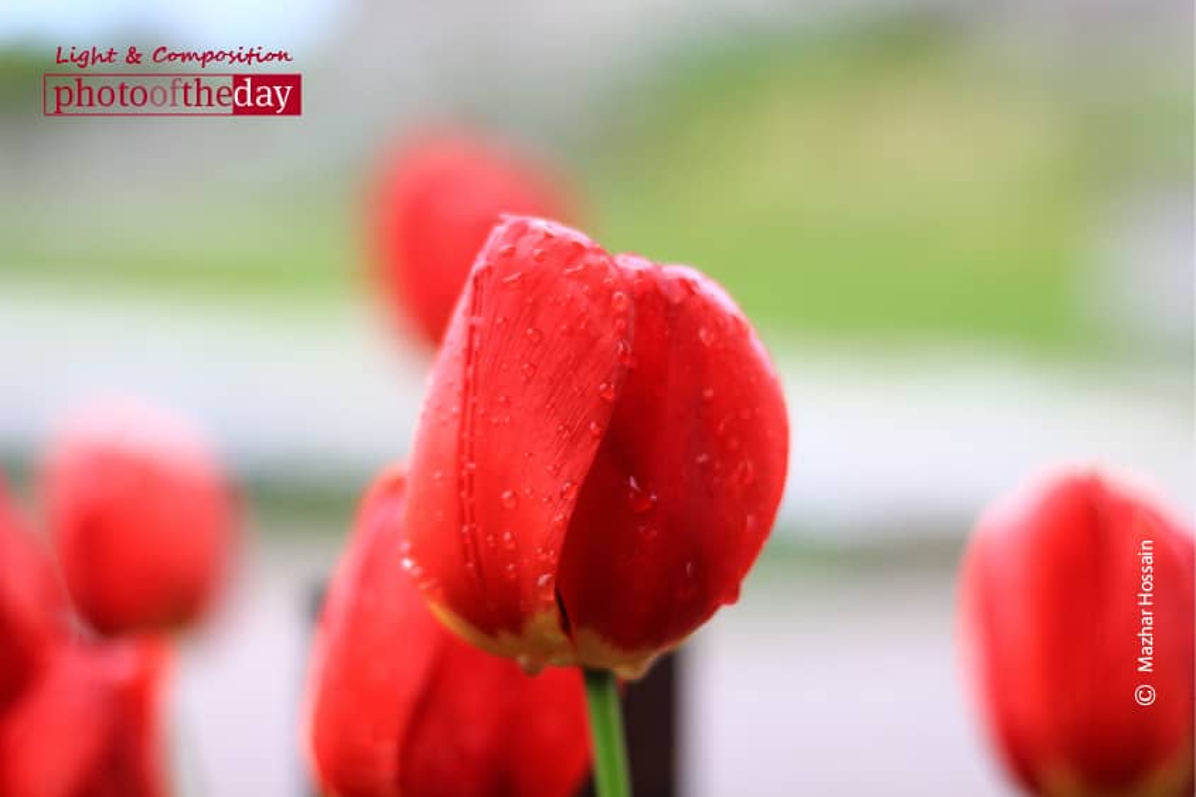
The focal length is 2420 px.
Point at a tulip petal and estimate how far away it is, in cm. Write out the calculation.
Location: (517, 435)
Edges: (479, 643), (551, 222)
Size in the image = √((551 − 479)² + (643 − 222)²) = 427 px
Real size ≈ 6.4 cm
Depth = focal length × real size ÷ size in the image = 2420 × 6.4 ÷ 427 = 36.3 cm
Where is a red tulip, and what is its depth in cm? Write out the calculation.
Location: (592, 452)
Edges: (571, 660), (613, 256)
Size in the image = √((613 − 571)² + (660 − 256)²) = 406 px
Real size ≈ 6.1 cm
Depth = focal length × real size ÷ size in the image = 2420 × 6.1 ÷ 406 = 36.4 cm
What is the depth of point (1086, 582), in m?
0.45
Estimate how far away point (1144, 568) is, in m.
0.43
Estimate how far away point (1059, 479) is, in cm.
44.8
